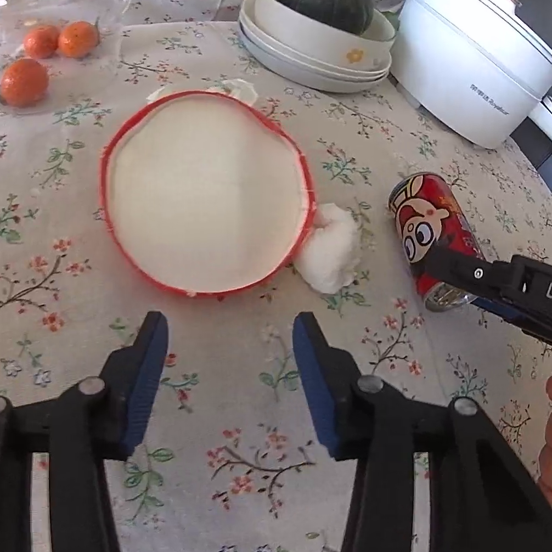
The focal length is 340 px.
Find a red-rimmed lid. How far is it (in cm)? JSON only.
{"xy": [202, 193], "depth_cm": 18.4}
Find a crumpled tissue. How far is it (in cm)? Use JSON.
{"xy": [328, 248], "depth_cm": 17.8}
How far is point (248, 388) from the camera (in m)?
0.16
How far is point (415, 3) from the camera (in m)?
0.28
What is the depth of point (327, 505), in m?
0.13
